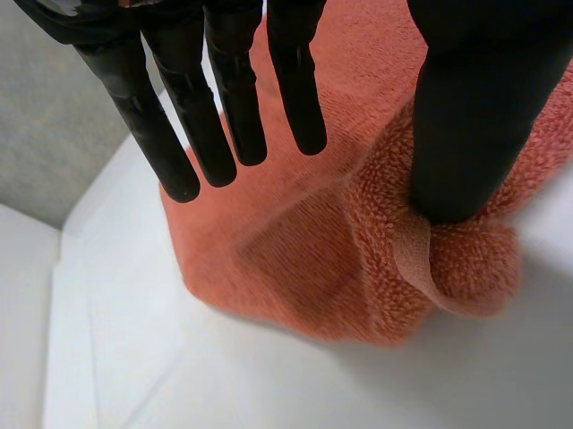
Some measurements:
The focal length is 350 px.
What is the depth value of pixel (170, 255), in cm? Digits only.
29.6
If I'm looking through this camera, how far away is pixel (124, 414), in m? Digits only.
0.231
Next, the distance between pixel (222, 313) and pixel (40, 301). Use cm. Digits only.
35.2
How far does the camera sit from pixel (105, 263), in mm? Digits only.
388
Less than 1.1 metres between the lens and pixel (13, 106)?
Yep
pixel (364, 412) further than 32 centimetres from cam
Nope
